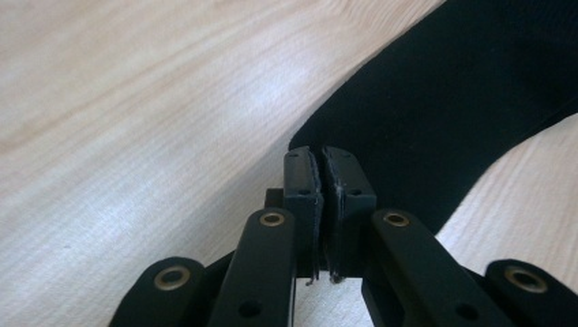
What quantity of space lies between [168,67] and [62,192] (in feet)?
0.23

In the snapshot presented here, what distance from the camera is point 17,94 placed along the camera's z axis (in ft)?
0.42

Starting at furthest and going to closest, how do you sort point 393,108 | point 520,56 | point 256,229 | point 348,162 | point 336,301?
1. point 520,56
2. point 393,108
3. point 336,301
4. point 348,162
5. point 256,229

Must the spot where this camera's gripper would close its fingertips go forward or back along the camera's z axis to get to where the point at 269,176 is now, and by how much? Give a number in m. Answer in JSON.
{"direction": "forward", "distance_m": 0.018}

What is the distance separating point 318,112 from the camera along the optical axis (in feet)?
0.46

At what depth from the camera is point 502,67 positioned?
0.541 ft

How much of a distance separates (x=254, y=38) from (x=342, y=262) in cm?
12.1

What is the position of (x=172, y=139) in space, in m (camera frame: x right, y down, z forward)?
(-0.052, -0.011, 0.131)

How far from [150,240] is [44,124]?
6.9cm

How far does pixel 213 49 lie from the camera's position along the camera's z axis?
0.486 ft

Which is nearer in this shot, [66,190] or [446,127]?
[66,190]

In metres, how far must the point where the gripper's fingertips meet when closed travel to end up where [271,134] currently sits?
0.04

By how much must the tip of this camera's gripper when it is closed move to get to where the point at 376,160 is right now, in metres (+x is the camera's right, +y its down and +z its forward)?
(0.028, -0.009, 0.015)

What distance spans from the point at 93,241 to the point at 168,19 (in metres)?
0.11

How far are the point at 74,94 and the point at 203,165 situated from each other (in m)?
0.07

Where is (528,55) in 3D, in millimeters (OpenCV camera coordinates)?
(136, -62, 167)

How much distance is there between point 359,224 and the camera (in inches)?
3.13

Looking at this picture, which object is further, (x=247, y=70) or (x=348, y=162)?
(x=247, y=70)

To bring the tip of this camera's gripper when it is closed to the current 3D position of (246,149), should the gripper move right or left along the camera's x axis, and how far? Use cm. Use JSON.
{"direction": "left", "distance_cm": 2.9}

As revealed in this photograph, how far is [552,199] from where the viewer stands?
0.480ft

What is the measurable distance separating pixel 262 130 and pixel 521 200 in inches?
5.15

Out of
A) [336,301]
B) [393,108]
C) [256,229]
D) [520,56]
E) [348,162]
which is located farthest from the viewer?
[520,56]

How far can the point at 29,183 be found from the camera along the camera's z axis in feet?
0.39

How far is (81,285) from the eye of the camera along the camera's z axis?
4.29 inches

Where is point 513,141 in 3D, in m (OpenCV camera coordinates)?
(0.117, -0.012, 0.154)

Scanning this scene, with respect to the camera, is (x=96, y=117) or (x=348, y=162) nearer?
(x=348, y=162)

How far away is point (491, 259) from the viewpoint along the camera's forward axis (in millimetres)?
132
